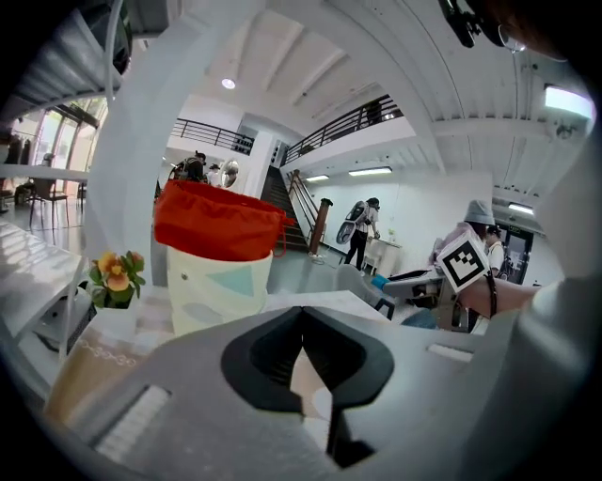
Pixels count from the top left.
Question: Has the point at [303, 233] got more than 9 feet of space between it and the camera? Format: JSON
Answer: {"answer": true}

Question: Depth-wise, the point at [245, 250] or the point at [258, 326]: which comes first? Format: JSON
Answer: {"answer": "point at [258, 326]"}

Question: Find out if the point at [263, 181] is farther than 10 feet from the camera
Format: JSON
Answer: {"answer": false}

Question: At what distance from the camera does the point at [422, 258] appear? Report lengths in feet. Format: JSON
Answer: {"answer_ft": 7.3}

